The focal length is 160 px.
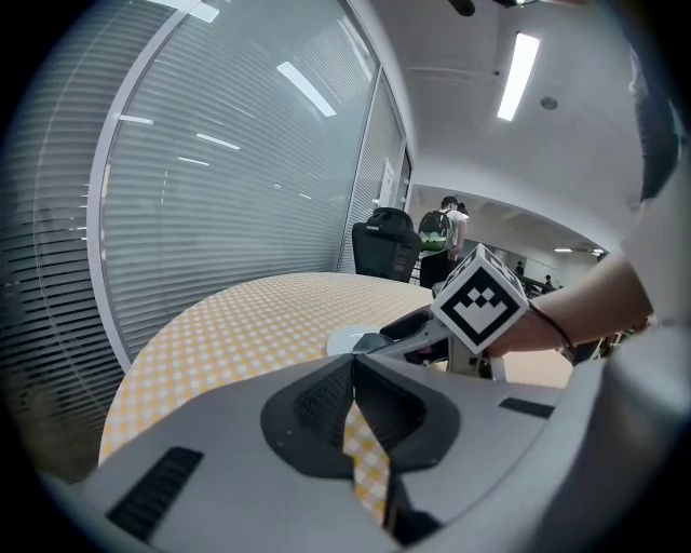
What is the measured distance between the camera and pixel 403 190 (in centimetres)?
245.4

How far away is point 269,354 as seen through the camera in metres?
0.207

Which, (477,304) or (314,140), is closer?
(477,304)

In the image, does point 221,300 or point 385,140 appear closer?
point 221,300

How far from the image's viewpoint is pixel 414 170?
2.513m

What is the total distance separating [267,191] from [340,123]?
0.577 m

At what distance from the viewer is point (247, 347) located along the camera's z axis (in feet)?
0.685

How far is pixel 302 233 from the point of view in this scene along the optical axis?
71.7 cm

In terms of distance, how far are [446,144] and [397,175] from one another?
166.9 cm

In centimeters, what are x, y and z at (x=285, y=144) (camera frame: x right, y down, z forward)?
(-22.6, -47.6, 47.6)

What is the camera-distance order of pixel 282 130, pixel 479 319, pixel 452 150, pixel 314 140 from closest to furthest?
pixel 479 319 < pixel 282 130 < pixel 314 140 < pixel 452 150

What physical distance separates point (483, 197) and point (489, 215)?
2.006 m

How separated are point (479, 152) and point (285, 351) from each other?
370.1 centimetres

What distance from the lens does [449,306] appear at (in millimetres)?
125

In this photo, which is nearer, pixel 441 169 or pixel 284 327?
pixel 284 327

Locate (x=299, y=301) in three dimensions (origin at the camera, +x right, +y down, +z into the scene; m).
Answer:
(-0.118, 0.065, 0.387)

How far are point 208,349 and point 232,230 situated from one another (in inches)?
15.15

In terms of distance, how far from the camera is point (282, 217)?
23.19 inches

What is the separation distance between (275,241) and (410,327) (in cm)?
56.2

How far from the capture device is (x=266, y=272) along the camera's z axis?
23.46 inches

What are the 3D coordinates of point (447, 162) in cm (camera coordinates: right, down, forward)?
(173.6, -197.3, 225.0)

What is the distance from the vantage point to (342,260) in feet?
3.723

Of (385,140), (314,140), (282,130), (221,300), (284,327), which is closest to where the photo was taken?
(284,327)
